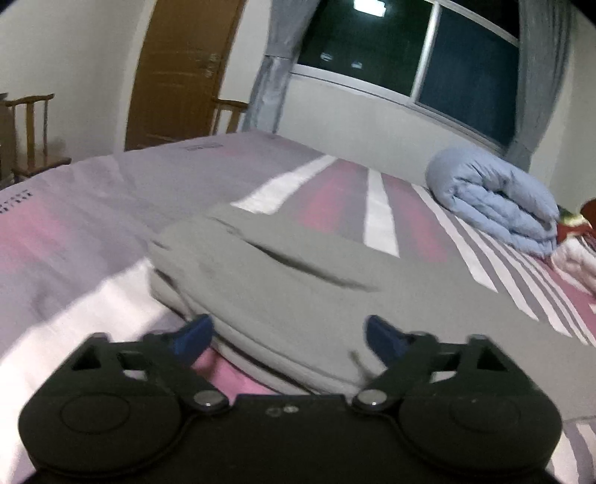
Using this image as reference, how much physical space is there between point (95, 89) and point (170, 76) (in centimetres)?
60.3

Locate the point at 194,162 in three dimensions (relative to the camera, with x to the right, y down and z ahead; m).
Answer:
(-0.208, -0.197, 0.542)

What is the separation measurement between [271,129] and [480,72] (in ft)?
5.00

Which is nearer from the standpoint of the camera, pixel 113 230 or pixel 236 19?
pixel 113 230

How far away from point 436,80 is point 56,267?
6.608 feet

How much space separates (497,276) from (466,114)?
1.58 m

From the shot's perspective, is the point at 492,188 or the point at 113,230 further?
the point at 492,188

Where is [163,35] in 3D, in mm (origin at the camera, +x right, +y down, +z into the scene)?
(-970, -1641, 1421)

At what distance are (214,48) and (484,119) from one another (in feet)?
6.24

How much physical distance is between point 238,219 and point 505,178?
907mm

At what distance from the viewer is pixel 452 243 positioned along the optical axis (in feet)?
1.68

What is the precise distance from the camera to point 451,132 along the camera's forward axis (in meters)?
1.46

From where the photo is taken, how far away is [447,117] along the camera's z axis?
57.12 inches

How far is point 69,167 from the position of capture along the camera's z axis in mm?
356

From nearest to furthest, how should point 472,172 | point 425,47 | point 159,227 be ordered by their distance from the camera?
point 159,227 < point 472,172 < point 425,47

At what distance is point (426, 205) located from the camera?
776 millimetres

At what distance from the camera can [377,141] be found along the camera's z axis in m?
1.58

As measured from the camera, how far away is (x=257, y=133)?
112.0 cm

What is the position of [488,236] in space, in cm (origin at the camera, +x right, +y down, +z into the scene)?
(63.6, -5.8, 73.5)

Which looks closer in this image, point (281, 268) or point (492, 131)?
point (281, 268)

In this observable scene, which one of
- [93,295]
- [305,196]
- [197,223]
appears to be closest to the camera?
[93,295]

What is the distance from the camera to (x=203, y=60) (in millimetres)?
1484

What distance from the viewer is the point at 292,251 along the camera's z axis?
264mm
